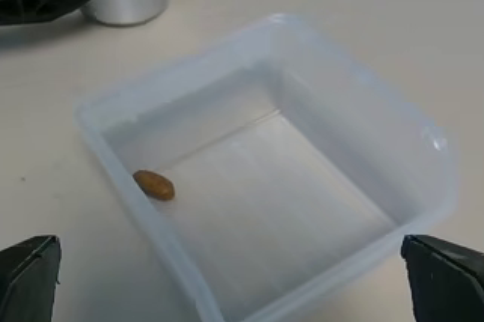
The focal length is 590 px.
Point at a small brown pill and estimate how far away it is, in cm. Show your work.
Pixel: (154, 185)
Opposite edges: (132, 174), (174, 195)
Size in pixels = √((174 − 132)² + (195 − 174)²) = 47 px
True size ≈ 2.0 cm
Distance from the camera = focal length × true size / size in pixels = 590 × 2.0 / 47 = 25.1 cm
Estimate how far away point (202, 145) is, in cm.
26.5
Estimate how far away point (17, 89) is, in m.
0.310
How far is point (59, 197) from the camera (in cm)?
25.8
